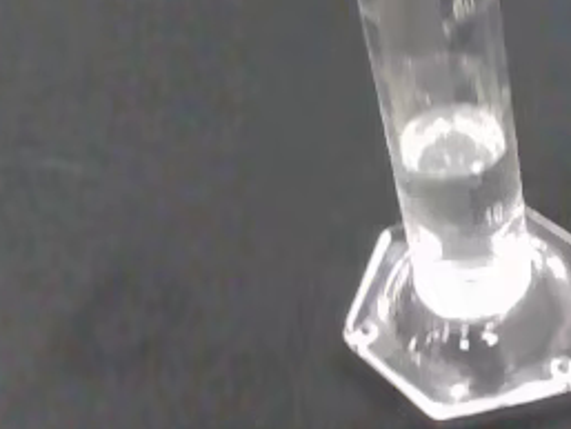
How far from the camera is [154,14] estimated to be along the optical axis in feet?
1.392

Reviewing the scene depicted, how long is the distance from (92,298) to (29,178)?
0.053 metres

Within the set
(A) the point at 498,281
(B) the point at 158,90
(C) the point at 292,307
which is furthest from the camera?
(B) the point at 158,90

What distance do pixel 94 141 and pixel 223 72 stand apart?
0.142ft

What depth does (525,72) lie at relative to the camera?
14.69 inches

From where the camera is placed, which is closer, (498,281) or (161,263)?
(498,281)

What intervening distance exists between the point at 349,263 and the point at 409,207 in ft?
0.171

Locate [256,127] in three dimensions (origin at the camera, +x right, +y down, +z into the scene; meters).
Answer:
(-0.008, -0.024, 0.379)

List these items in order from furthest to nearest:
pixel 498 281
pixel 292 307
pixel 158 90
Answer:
pixel 158 90 > pixel 292 307 > pixel 498 281

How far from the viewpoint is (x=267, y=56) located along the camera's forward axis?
40.0 centimetres

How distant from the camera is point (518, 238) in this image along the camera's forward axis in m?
0.297

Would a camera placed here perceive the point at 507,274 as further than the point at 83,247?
No

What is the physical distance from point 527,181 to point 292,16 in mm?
101

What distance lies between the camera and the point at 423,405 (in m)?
0.304

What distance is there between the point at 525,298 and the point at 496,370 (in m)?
0.018

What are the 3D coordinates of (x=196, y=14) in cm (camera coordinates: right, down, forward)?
(-2.8, -6.3, 42.0)

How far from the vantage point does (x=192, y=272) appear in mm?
347

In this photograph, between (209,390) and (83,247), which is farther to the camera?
(83,247)

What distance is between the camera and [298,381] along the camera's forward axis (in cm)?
31.8

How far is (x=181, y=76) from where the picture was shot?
0.401 m

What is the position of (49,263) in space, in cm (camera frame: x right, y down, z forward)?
(-6.2, 1.3, 36.0)

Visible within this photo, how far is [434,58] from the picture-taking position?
0.824ft
